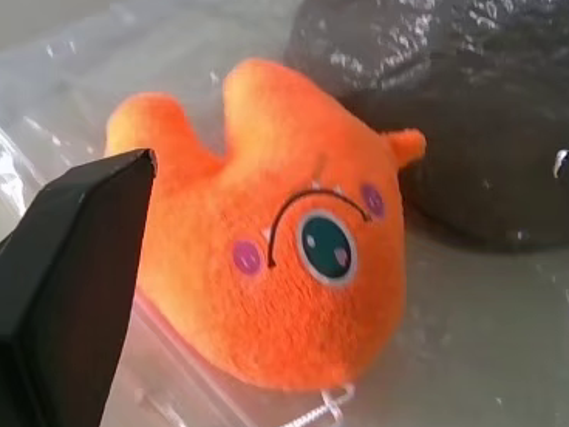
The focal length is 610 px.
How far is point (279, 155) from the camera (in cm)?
15.8
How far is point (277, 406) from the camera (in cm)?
15.8
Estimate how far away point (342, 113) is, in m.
0.173
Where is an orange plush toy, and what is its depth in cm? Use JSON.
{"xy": [271, 263], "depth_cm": 14.4}
